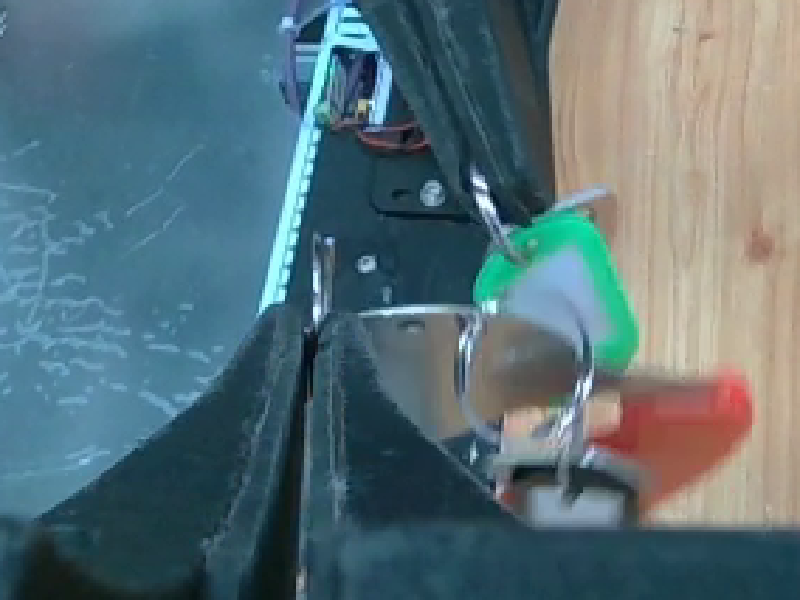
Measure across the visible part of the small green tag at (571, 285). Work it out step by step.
Actual span ≈ 1.5 cm
Edge pixels: (550, 326), (599, 231)
Span in pixels = √((599 - 550)² + (326 - 231)²) = 107 px
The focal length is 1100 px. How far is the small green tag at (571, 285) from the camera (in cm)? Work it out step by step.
Depth = focal length × actual span / span in pixels = 1100 × 1.5 / 107 = 15.4 cm
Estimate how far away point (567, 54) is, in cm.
61.3
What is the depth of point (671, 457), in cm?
17.5
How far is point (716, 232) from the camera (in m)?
0.54
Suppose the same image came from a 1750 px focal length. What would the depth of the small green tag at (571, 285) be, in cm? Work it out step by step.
Depth = focal length × actual span / span in pixels = 1750 × 1.5 / 107 = 24.5 cm
